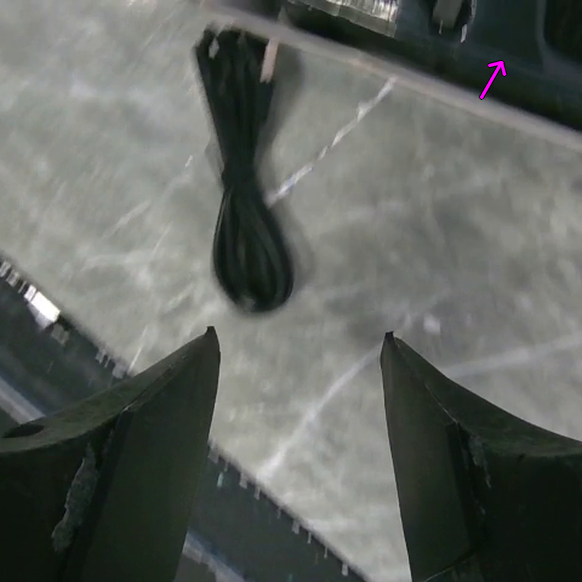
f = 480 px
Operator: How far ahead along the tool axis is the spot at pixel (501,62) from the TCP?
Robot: 0.035 m
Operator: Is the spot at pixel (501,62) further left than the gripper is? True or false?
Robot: false
